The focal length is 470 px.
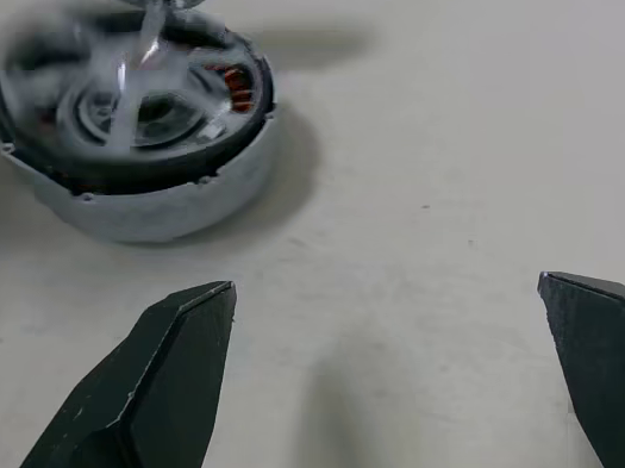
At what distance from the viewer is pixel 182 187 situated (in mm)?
144

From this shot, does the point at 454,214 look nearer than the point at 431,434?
No

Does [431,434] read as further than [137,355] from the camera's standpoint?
Yes

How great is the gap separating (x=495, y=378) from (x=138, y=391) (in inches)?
4.54

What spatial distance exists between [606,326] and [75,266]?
15.4 cm

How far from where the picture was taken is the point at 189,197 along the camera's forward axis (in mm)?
148

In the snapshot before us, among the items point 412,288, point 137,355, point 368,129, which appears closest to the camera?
point 137,355

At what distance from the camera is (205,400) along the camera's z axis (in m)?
0.083

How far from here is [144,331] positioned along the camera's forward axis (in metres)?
0.072

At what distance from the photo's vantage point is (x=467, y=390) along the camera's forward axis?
0.140 m

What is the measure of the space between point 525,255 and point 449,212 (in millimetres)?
31

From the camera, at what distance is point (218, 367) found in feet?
0.304

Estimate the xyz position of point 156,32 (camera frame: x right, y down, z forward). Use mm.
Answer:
(-59, -77, 182)

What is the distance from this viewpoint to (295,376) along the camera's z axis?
0.461 ft

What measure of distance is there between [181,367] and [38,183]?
10.8 centimetres

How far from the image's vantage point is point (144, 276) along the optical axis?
159 millimetres

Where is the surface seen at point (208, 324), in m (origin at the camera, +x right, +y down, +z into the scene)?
(-0.019, 0.017, 0.087)
